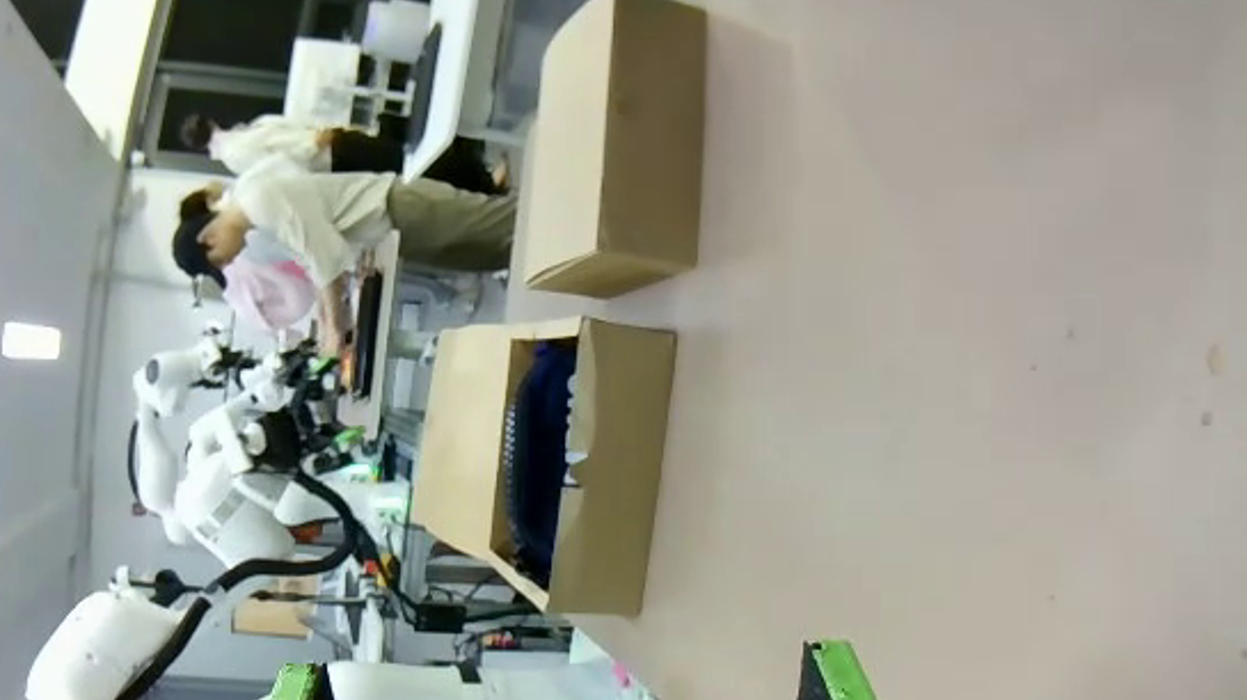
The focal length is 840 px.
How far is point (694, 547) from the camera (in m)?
0.616
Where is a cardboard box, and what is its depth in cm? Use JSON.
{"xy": [623, 362], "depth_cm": 65.9}
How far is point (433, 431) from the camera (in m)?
0.995
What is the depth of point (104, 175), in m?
4.731
